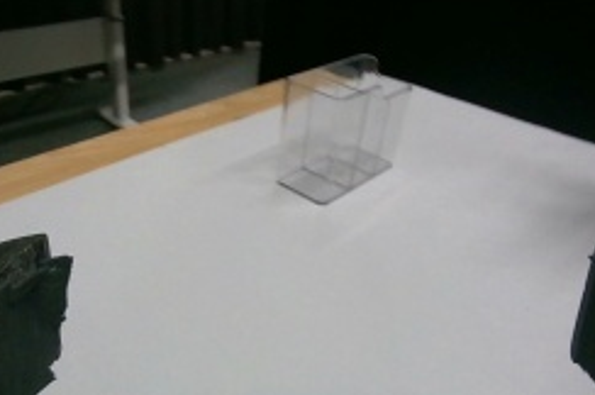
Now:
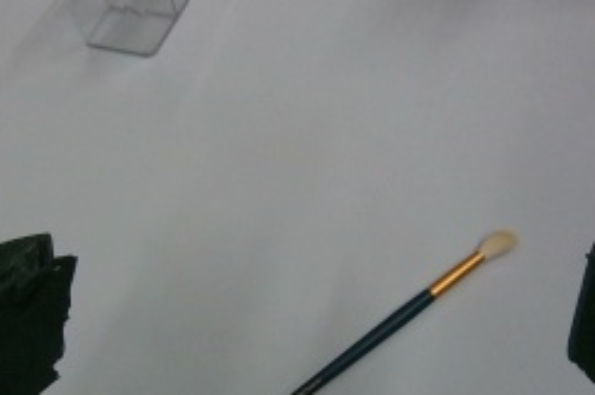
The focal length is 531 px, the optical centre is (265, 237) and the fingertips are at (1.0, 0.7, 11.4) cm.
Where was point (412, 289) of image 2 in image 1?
out of view
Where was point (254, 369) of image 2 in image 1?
out of view
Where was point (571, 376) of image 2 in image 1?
out of view
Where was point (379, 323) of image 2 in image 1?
out of view
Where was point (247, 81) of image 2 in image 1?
[390, 246]
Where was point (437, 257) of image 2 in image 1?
out of view
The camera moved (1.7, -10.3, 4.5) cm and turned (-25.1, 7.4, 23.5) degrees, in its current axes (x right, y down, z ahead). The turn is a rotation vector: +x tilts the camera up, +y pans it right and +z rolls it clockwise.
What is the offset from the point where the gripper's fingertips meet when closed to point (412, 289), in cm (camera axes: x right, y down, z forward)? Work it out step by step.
Same point in image 1: out of view, so can't triangulate
Depth ≈ 27.4 cm
Right of the camera = (x - centre x) × depth / focal length = (412 - 265) × 27.4 / 531 = 7.6 cm
Down from the camera = (y - centre y) × depth / focal length = (289 - 237) × 27.4 / 531 = 2.7 cm
Offset = (right, down, depth) - fingertips = (7.6, 2.7, 27.4) - (1.0, 0.7, 11.4) = (6.6, 2.0, 16.0) cm
If I closed now, would that point be between the fingertips? no
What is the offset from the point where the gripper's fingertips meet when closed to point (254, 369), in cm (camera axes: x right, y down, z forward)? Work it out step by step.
Same point in image 1: out of view, so can't triangulate
Depth ≈ 26.2 cm
Right of the camera = (x - centre x) × depth / focal length = (254 - 265) × 26.2 / 531 = -0.5 cm
Down from the camera = (y - centre y) × depth / focal length = (369 - 237) × 26.2 / 531 = 6.5 cm
Offset = (right, down, depth) - fingertips = (-0.5, 6.5, 26.2) - (1.0, 0.7, 11.4) = (-1.5, 5.8, 14.8) cm
If I closed now, would that point be between the fingertips? no
